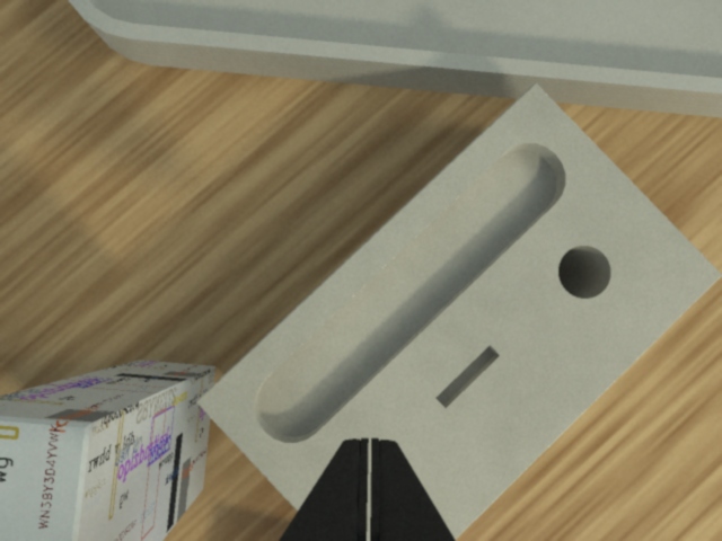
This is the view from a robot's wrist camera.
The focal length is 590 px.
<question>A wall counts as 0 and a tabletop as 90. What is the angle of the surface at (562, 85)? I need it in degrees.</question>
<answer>0 deg.</answer>
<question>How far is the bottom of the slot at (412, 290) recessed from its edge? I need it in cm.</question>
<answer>0.8 cm.</answer>
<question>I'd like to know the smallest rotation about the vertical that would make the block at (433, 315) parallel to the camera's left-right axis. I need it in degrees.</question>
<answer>43 deg.</answer>
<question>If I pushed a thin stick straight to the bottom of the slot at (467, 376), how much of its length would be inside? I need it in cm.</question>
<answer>0.5 cm.</answer>
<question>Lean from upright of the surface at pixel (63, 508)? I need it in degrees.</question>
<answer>90 deg.</answer>
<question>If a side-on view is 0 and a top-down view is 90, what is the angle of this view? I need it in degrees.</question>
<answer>86 deg.</answer>
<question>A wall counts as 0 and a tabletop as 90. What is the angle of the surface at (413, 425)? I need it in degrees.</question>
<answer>90 deg.</answer>
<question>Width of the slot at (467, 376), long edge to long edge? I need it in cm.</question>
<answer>0.4 cm.</answer>
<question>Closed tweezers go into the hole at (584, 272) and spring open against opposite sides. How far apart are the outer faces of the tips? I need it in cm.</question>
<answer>1.7 cm.</answer>
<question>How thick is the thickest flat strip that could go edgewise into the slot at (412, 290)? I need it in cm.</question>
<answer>2.2 cm.</answer>
